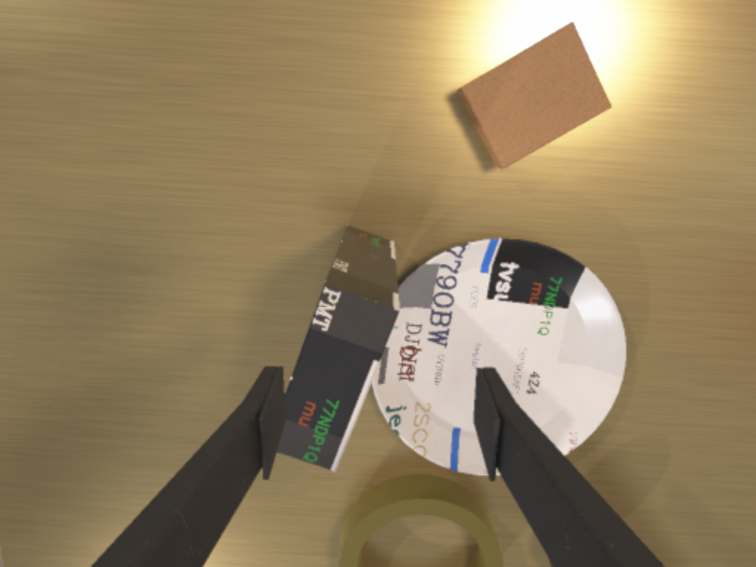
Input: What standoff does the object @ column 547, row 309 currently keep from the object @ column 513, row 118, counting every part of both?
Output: Roughly 36 millimeters.
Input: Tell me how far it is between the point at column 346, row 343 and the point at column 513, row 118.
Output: Roughly 148 millimeters.
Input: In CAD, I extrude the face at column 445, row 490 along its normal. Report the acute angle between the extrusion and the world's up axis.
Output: Roughly 90 deg.
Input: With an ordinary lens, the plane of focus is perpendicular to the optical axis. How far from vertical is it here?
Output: Roughly 75 deg.
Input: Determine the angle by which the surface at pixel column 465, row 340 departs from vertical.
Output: Roughly 90 deg.
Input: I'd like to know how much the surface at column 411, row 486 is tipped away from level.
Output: Roughly 90 deg.
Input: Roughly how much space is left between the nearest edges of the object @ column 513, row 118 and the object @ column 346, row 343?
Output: Roughly 66 millimeters.
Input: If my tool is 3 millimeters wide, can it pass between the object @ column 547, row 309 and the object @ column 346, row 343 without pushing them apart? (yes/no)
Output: Yes.
